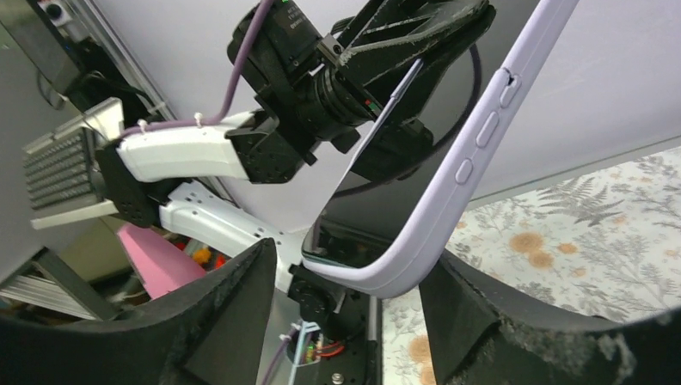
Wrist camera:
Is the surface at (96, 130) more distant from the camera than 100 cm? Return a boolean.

false

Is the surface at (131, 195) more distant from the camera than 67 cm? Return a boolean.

false

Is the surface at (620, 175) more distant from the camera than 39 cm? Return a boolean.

true

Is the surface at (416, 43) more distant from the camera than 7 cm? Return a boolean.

true

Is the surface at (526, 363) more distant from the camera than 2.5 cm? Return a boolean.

true

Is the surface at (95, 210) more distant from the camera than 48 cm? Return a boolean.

true

